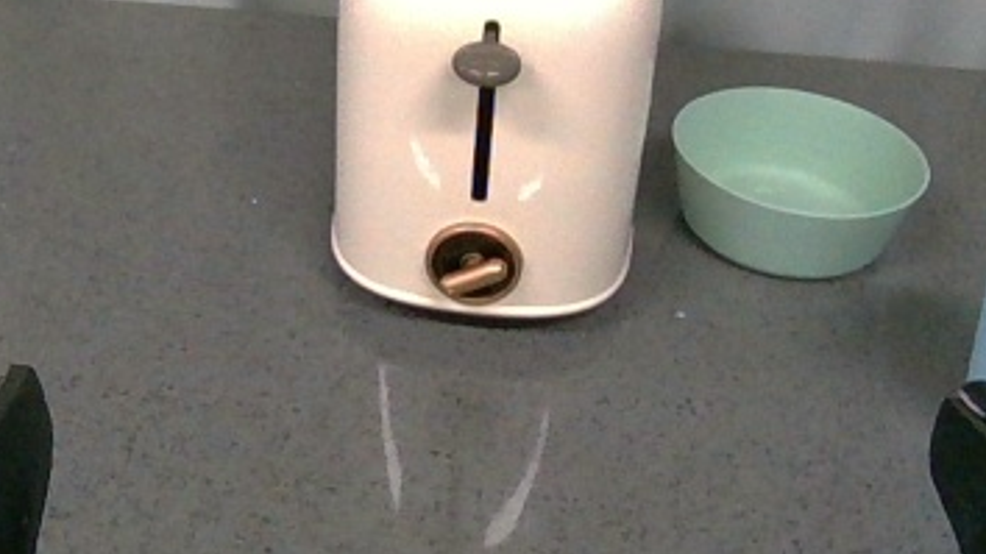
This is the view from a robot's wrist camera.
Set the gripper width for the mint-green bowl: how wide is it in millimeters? 112 millimeters
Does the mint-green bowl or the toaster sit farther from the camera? the mint-green bowl
